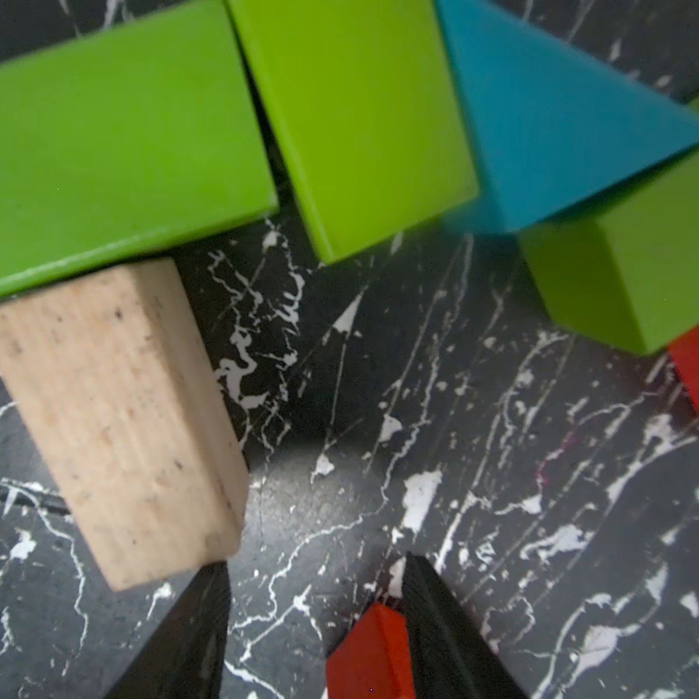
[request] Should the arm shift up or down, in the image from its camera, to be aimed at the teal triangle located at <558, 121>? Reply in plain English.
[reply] Going by the hand-eye camera, the hand must shift toward the teal triangle located at <558, 121> up.
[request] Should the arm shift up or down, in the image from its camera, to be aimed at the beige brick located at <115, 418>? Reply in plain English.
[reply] Going by the hand-eye camera, the hand must shift toward the beige brick located at <115, 418> up.
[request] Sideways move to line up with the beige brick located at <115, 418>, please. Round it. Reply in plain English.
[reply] Measured sideways from the fingers, the position of the beige brick located at <115, 418> is 4 centimeters to the left.
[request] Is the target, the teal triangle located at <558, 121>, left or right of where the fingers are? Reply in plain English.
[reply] To bring the tool in line with the teal triangle located at <558, 121>, nudge it right.
